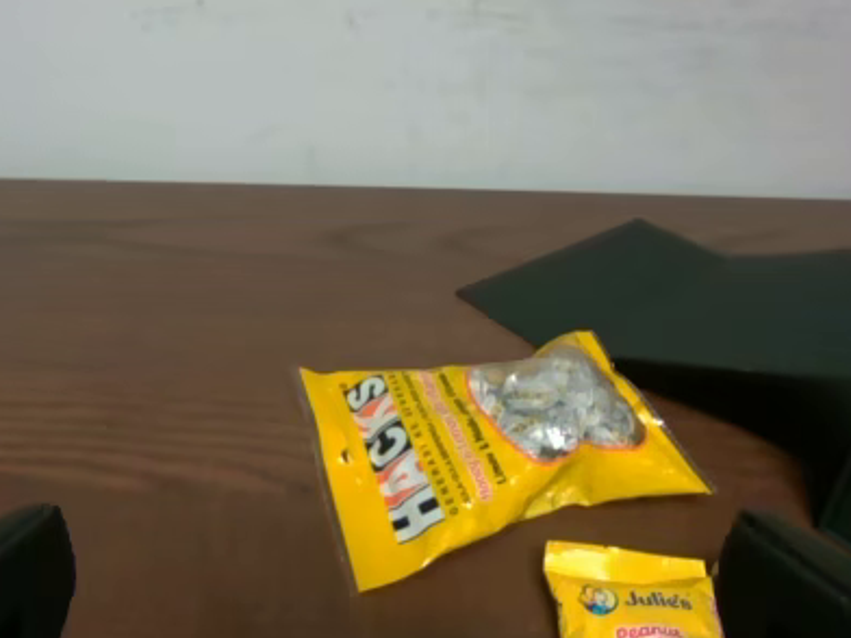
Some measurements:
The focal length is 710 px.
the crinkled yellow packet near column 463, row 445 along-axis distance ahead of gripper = 172 mm
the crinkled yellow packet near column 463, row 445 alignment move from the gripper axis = Right by 32 mm, then down by 119 mm
